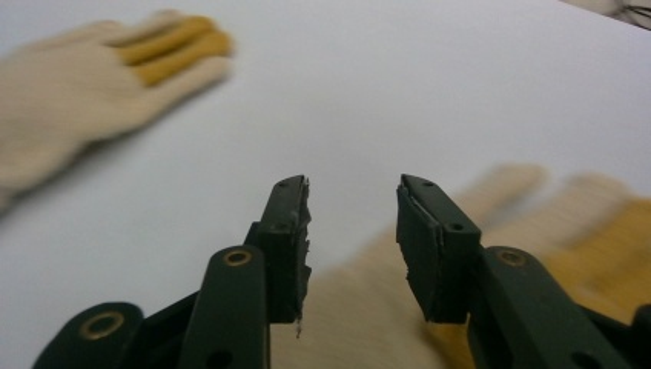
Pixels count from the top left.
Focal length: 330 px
The camera sees the spot at <69, 183> at a depth of 6.6 in.
Measured from the camera, the spot at <169, 183> is 6.7 in away.
By my estimate, the spot at <579, 73> is 9.1 in from the camera.
From the lens, the spot at <578, 134> is about 8.0 in away.
From the viewpoint of this photo, the spot at <297, 125> is 7.6 in away.
Looking at the spot at <254, 114> and the spot at <125, 269>, the one further back is the spot at <254, 114>.
The distance separating the spot at <297, 125> and the spot at <254, 114> is roughly 1.0 in.
